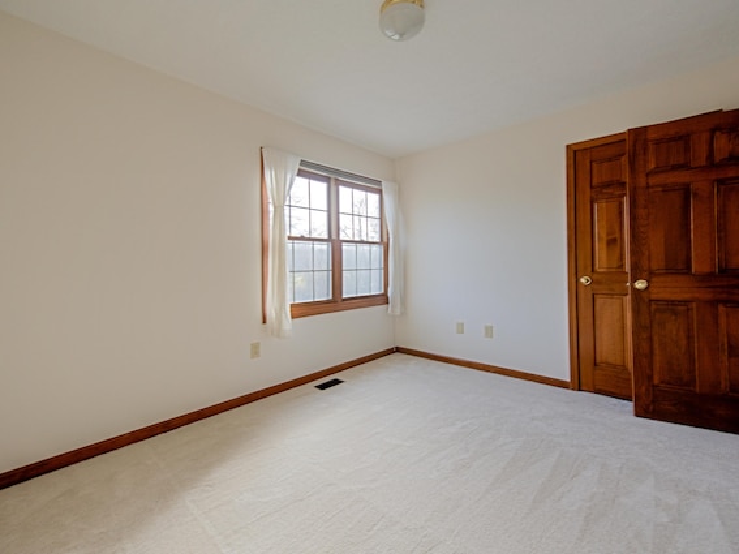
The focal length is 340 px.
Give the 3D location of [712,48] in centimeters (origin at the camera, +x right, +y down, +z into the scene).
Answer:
(228, -152, 229)

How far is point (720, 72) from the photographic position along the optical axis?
2485mm

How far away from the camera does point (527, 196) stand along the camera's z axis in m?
3.35

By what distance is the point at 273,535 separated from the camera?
1449 mm

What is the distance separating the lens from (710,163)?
231 cm

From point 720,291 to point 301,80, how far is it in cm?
325

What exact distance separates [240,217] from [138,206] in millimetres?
733

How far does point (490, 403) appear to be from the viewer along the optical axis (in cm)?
281

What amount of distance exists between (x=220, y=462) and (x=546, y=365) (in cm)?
289

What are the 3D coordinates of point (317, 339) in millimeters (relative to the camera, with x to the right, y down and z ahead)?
(-539, 643, 3467)

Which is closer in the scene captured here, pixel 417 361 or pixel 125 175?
pixel 125 175

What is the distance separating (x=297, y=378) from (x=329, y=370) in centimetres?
40

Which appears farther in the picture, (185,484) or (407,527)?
(185,484)

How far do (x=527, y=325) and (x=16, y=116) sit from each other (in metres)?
4.07

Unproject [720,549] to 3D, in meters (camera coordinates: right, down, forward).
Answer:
(1.37, 1.07, 1.35)

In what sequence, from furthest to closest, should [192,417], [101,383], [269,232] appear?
[269,232] → [192,417] → [101,383]

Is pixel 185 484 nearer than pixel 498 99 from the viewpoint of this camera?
Yes

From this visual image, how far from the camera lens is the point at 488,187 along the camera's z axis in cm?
361

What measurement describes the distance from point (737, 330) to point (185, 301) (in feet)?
12.5

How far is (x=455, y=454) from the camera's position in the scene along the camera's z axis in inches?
81.2

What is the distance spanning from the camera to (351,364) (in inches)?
150

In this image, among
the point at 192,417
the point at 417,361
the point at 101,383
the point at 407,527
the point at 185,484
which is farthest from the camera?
the point at 417,361

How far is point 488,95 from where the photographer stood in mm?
2810
